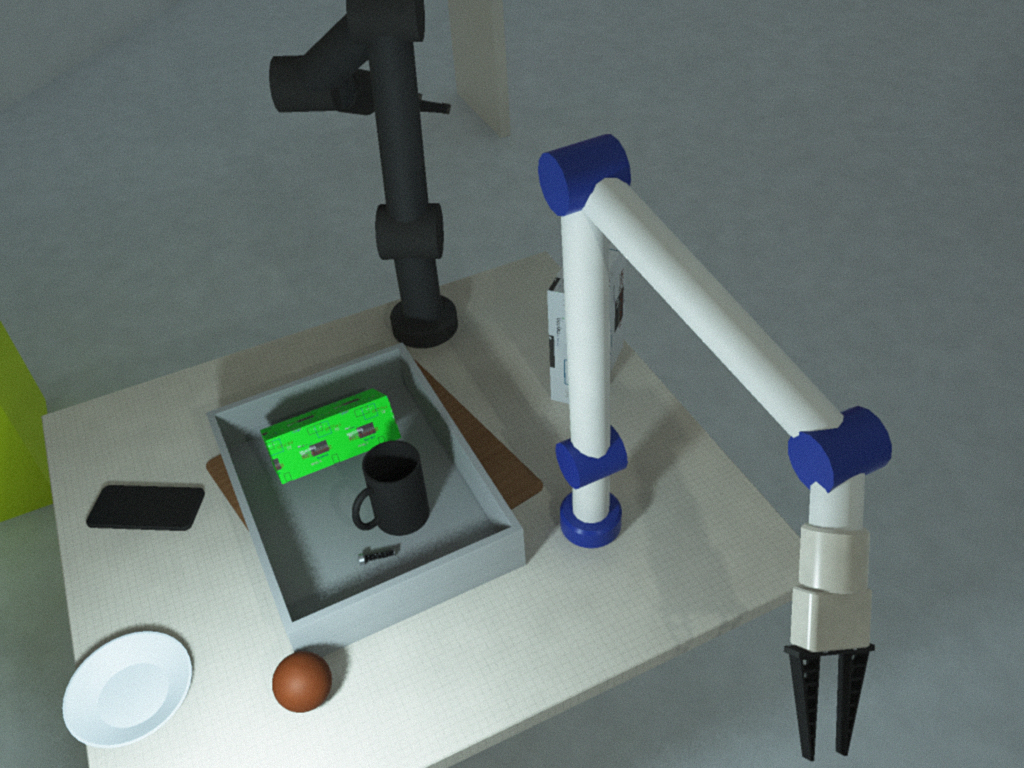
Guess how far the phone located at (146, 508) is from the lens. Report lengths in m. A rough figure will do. Estimated at 1.3 metres.
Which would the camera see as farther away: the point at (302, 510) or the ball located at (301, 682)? The point at (302, 510) is deeper.
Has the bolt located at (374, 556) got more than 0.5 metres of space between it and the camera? Yep.
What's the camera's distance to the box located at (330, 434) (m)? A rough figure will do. Roughly 1.2 metres from the viewpoint.
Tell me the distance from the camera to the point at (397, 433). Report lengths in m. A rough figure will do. About 1.3 metres from the camera.
